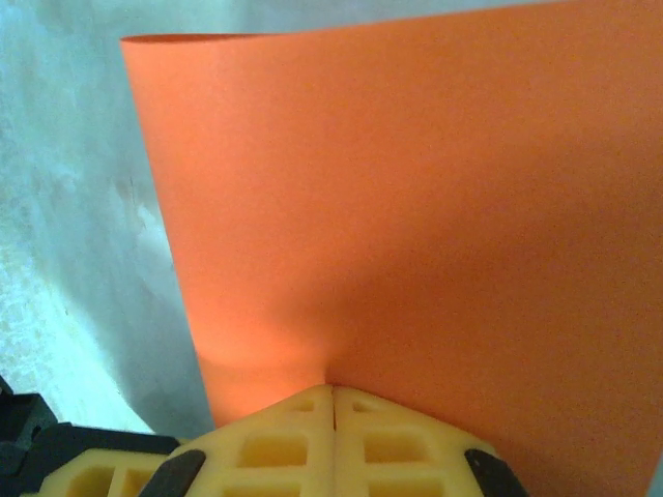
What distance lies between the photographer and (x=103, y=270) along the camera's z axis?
16.9 centimetres

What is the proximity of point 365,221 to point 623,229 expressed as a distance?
0.039 m

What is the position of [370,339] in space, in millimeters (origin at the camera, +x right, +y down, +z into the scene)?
(8, 17, 81)

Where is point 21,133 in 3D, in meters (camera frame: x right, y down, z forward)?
(-0.155, -0.060, 0.201)

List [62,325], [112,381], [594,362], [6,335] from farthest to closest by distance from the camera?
[6,335]
[62,325]
[112,381]
[594,362]

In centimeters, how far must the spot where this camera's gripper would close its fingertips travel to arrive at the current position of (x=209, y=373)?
4.2

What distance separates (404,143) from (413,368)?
0.042 meters

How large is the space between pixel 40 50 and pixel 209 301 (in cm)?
13.9

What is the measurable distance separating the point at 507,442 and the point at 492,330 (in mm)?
23

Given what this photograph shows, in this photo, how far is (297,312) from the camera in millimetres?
90

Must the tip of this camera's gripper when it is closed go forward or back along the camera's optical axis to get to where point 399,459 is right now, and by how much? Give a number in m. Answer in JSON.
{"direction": "back", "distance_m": 0.020}

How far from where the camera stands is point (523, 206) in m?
0.061

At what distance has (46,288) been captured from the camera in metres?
0.231

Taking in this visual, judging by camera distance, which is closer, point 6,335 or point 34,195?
point 34,195

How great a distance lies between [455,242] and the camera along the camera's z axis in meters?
0.067

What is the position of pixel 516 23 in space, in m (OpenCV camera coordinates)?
(0.025, -0.031, 0.054)

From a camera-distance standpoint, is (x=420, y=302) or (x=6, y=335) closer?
(x=420, y=302)

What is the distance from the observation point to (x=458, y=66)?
59mm

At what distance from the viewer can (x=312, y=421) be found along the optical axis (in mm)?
73

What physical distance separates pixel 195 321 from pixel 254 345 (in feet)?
0.079

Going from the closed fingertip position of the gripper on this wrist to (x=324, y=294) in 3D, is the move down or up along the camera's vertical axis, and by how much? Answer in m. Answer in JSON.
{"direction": "up", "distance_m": 0.027}

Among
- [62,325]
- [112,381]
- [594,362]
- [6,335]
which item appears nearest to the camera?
[594,362]

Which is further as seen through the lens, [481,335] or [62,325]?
[62,325]

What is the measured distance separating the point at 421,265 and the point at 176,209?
0.221ft

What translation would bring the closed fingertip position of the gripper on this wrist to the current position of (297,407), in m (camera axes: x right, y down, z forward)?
(-0.007, -0.005, -0.013)

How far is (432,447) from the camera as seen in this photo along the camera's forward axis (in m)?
0.065

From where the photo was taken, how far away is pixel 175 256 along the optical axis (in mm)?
114
